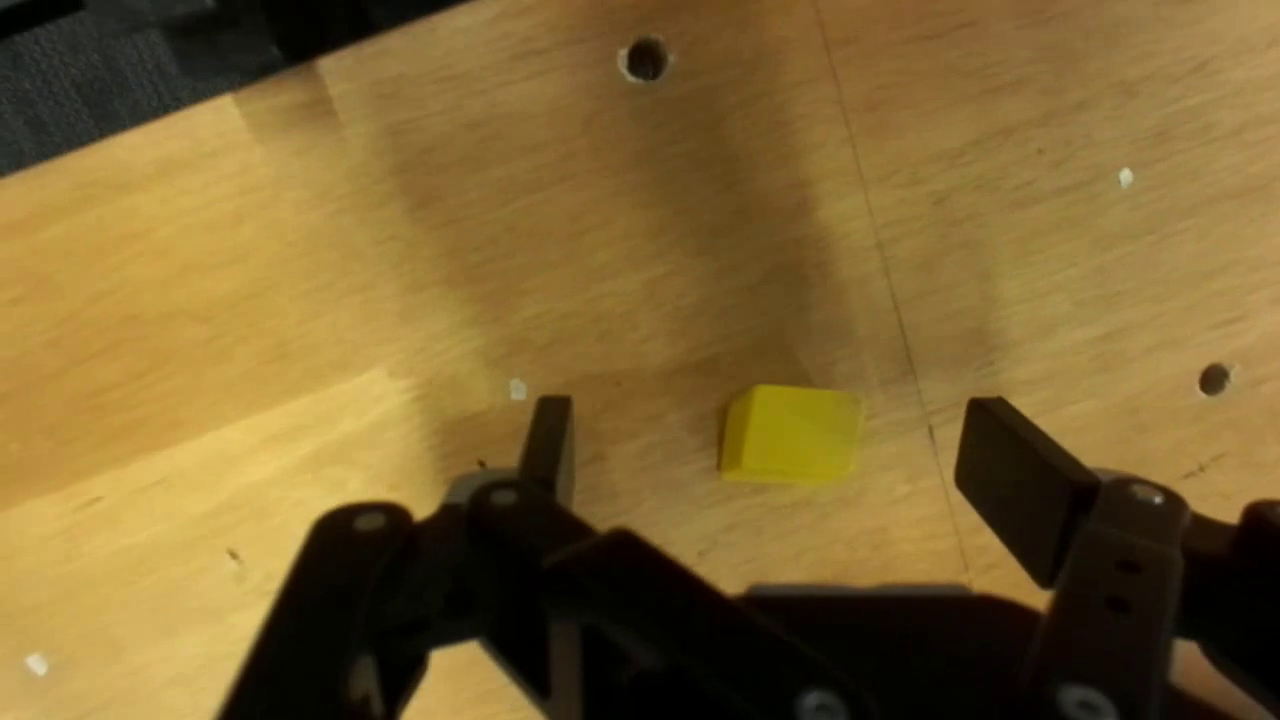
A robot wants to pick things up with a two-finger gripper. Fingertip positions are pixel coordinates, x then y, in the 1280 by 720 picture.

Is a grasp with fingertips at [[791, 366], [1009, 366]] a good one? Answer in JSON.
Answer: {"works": false, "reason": "finger_hits_object"}

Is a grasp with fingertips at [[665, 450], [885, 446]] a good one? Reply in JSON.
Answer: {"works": true}

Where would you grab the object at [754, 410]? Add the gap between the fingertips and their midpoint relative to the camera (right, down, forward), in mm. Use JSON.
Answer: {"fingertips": [[679, 420], [877, 426]], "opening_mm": 51, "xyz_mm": [34, 15, 185]}

